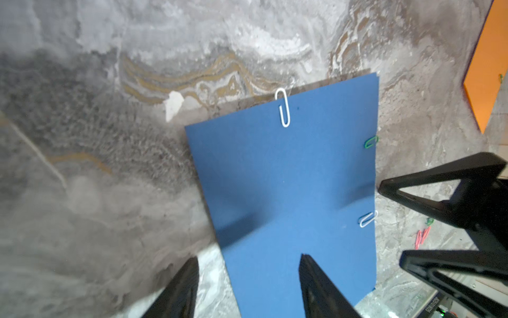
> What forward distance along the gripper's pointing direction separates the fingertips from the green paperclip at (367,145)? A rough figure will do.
Approx. 0.08m.
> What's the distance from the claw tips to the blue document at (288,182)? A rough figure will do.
It's 0.05m.
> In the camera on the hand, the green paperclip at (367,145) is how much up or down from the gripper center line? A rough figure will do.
Shift 0.03m up to line up.
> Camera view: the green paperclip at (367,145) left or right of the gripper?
Right.
